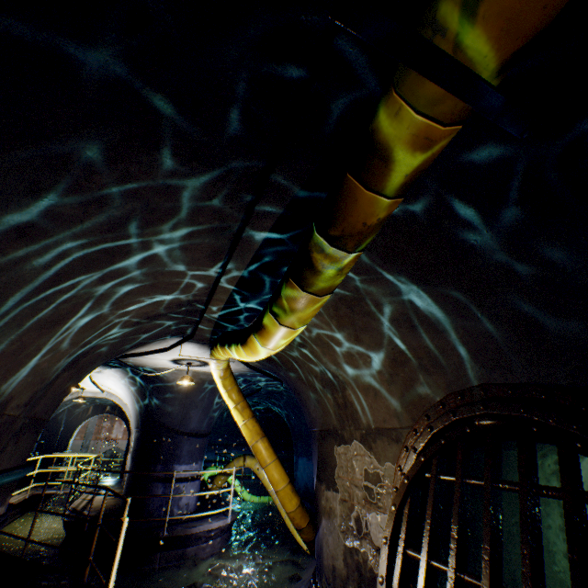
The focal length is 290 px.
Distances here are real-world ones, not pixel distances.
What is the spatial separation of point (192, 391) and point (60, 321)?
23.1 ft

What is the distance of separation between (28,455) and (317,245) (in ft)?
15.9

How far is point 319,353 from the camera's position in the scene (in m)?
4.84

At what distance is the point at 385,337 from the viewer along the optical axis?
11.9 ft

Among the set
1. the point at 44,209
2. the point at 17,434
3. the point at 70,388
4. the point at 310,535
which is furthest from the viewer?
the point at 310,535

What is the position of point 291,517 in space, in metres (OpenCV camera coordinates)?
(-0.05, 4.70, 6.17)

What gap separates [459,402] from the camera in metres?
3.03

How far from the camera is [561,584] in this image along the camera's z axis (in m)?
3.72

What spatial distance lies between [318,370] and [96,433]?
3495cm

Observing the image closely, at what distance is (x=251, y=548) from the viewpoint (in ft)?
26.9

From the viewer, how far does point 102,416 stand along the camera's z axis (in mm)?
30906

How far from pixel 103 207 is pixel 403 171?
187 cm

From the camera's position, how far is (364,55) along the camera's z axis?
55.5 inches

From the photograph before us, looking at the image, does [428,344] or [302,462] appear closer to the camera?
[428,344]

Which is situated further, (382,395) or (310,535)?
(310,535)

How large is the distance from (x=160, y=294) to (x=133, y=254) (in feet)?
3.75

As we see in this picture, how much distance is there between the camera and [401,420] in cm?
383

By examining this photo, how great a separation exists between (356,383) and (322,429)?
171 cm

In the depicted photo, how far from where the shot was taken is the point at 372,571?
396 centimetres

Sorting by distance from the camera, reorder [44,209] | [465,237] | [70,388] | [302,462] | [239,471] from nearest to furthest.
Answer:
1. [44,209]
2. [465,237]
3. [70,388]
4. [302,462]
5. [239,471]

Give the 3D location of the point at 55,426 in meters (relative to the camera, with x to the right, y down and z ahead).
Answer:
(-14.22, 7.92, 17.53)

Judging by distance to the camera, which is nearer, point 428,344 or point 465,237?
point 465,237

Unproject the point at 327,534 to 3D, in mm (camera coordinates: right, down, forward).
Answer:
(569, 4080, 4992)
